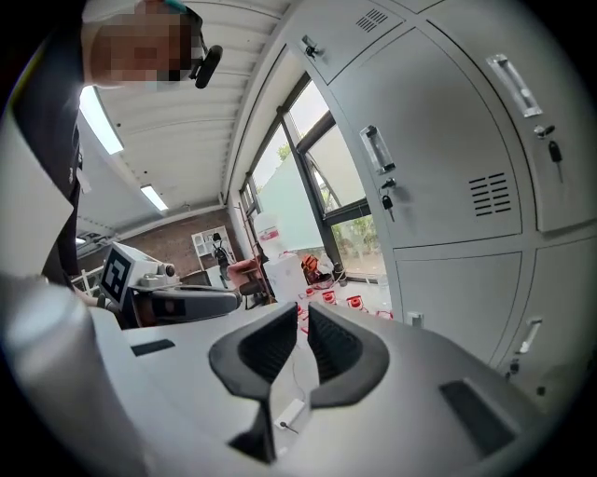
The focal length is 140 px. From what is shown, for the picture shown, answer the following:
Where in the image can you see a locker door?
(438, 177)

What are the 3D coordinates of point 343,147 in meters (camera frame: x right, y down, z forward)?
(0.355, -0.760, 1.087)

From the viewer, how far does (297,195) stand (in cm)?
180.1

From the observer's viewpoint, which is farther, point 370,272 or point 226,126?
point 226,126

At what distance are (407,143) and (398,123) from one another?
0.042m

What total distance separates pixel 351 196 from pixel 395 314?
41.76 inches

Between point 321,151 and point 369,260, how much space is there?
118.0cm

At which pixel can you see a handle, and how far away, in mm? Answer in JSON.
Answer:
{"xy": [375, 148], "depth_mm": 249}

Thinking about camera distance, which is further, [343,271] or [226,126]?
[226,126]

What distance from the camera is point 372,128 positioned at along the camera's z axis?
0.235 meters

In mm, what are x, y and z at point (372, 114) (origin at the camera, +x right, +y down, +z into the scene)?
(145, -252, 221)

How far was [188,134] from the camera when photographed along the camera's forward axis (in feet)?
4.830

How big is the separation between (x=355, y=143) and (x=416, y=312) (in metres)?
0.435

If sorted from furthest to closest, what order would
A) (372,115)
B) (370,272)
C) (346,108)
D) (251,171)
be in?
(251,171), (370,272), (346,108), (372,115)

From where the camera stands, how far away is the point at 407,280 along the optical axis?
0.275 meters

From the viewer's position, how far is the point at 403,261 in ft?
0.897

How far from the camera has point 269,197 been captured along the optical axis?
245.8cm

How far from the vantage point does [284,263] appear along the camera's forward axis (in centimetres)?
131.3

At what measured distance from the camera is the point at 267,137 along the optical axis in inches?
77.87
